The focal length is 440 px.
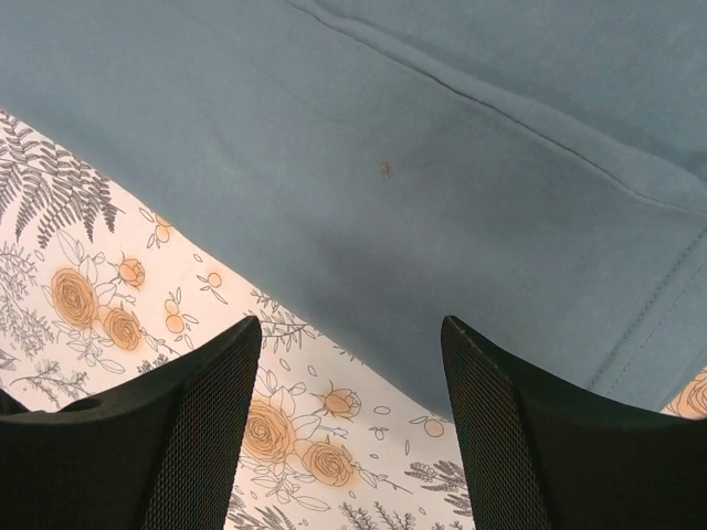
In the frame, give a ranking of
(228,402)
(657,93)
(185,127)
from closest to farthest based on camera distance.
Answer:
(228,402) → (657,93) → (185,127)

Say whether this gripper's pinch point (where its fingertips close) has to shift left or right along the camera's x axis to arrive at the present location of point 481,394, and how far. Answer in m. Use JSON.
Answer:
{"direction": "right", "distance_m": 0.032}

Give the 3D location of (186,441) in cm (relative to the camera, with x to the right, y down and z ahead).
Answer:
(-3.3, 3.4, 8.5)

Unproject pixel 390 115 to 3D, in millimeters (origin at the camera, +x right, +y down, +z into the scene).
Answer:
(15, -62, 173)

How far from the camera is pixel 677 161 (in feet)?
0.472

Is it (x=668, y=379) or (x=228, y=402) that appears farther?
(x=668, y=379)

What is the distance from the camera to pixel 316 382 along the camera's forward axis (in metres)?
0.219

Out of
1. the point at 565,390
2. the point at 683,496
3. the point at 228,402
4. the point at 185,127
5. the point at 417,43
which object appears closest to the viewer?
the point at 683,496

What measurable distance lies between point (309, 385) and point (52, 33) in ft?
0.745

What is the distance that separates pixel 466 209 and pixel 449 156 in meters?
0.022

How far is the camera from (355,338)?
0.204 m

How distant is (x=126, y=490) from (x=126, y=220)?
0.673ft

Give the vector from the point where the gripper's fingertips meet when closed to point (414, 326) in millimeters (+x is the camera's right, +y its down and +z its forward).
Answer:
(28, 6, 43)

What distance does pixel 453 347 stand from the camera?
0.438ft

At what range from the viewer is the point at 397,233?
0.605 feet

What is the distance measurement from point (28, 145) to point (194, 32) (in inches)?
5.35

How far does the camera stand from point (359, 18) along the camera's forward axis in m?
0.169

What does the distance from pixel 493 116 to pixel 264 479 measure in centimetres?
22.4

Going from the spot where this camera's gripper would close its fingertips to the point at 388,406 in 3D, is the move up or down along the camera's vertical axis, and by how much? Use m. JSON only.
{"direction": "down", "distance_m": 0.046}

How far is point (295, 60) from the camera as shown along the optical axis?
18.1 cm

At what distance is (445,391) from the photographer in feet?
0.636

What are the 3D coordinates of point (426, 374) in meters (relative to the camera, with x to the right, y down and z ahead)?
(0.033, 0.047, 0.195)

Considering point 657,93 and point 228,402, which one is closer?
point 228,402

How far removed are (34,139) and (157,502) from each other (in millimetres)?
258

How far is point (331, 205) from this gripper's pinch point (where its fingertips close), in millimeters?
64

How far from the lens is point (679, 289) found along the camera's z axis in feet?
0.500

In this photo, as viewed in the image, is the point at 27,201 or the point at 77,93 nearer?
the point at 77,93
